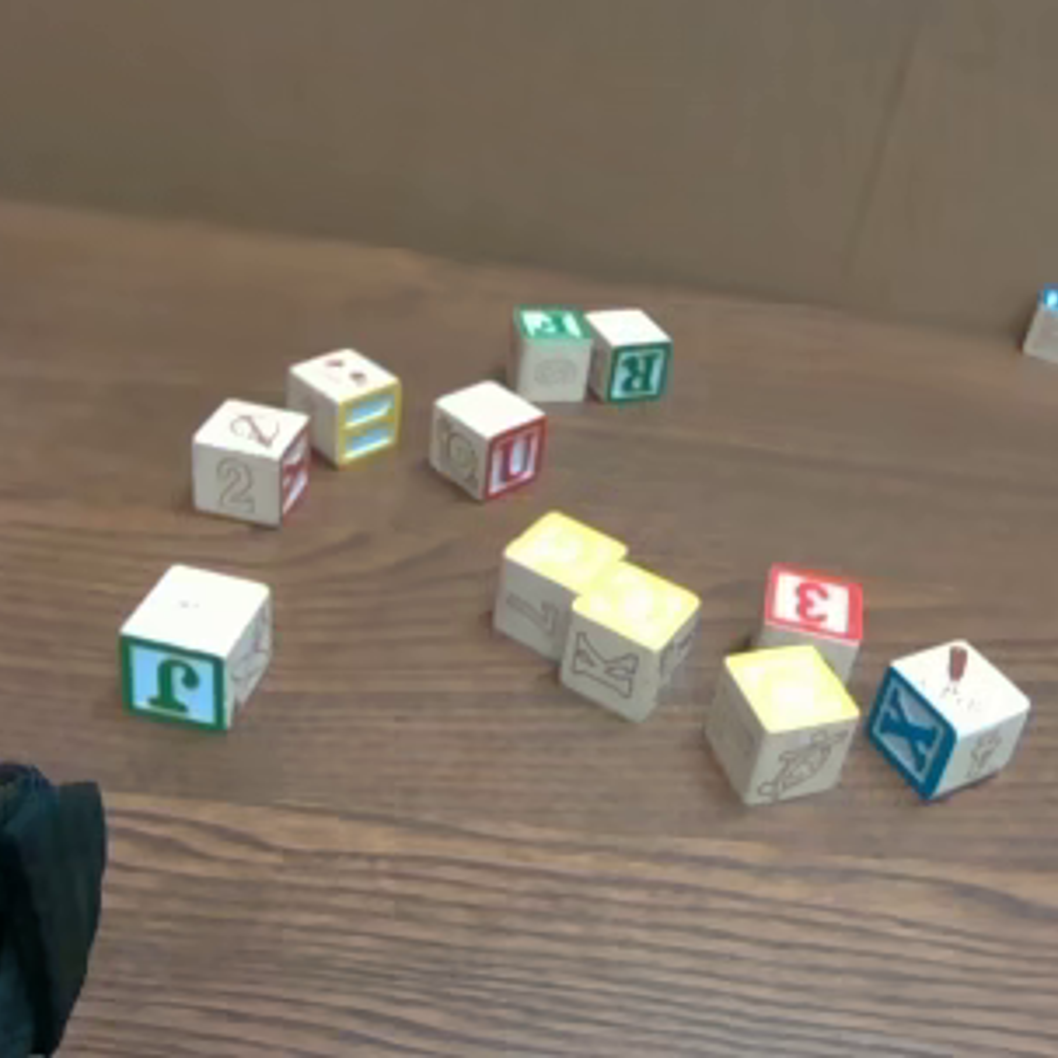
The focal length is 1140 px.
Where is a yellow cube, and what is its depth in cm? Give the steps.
Position in the image: (783, 710)
Opposite edges: (707, 724), (857, 724)
Size in the image = 857 − 707 = 150 px
Physical size ≈ 4.3 cm
Distance from the camera = focal length × physical size / size in the image = 1140 × 4.3 / 150 = 32.7 cm
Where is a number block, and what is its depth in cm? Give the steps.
Position in the image: (193, 633)
Opposite edges: (178, 721), (211, 574)
Size in the image = √((211 − 178)² + (721 − 574)²) = 151 px
Physical size ≈ 4.0 cm
Distance from the camera = focal length × physical size / size in the image = 1140 × 4.0 / 151 = 30.2 cm
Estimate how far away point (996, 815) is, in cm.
33.0
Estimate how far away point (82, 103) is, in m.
0.606
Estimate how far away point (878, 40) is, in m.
0.568
